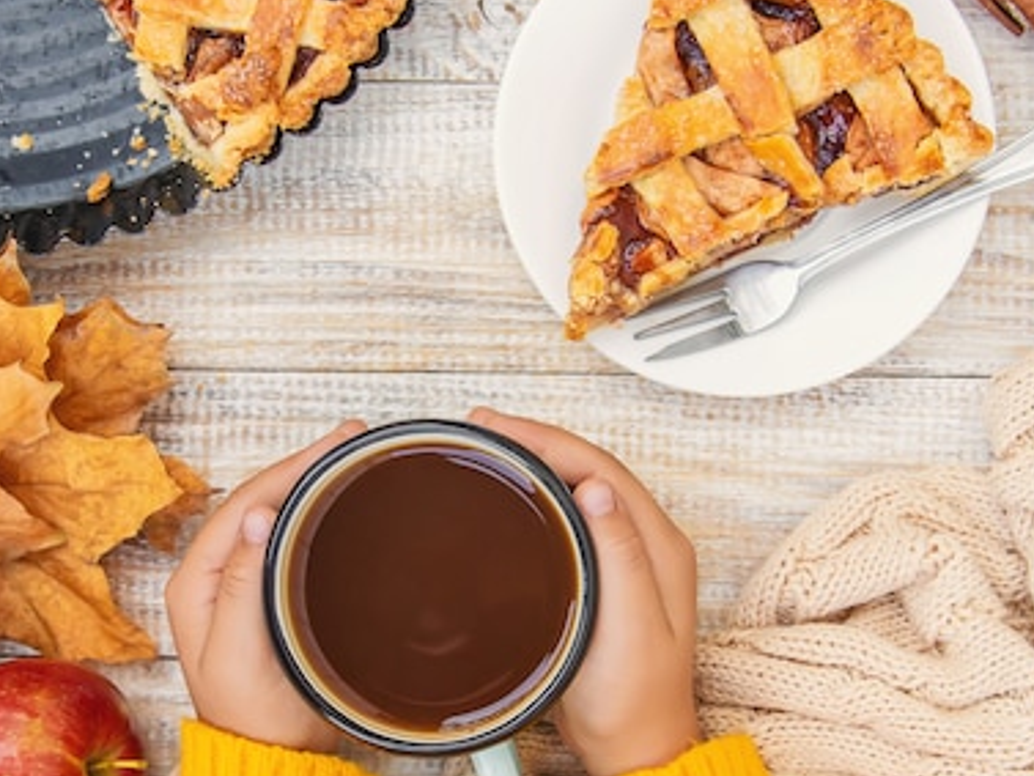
### Estimate the distance from the camera to the pie slice located at (752, 102). Round it.
From the look of it, the pie slice located at (752, 102) is 81 centimeters from the camera.

### How far is the white ceramic plate from me, looking through this camera? Round it.
From the look of it, the white ceramic plate is 85 centimeters from the camera.

### distance from camera to the green-red apple located at (31, 771)? Round it.
Along the camera's viewing axis, the green-red apple located at (31, 771) is 80 centimeters out.

### What's the distance to the surface at (333, 267) from the camera position? Round it.
Looking through the camera, the surface at (333, 267) is about 87 centimeters away.

### Find the distance between the white mug and the camera. Round it.
Relative to the camera, the white mug sits at a depth of 76 centimeters.

### How far is it from the surface at (1005, 226) over to the silver fork located at (788, 278)? Round it.
Measured in 3D, the distance from the surface at (1005, 226) to the silver fork located at (788, 278) is 9 centimeters.

### How much distance separates the camera from the silver fork? Round it.
The depth at the silver fork is 83 centimeters.

### What depth would a depth sensor at the camera report for the surface at (500, 599)? Round it.
The surface at (500, 599) lies at roughly 76 centimeters from the camera.

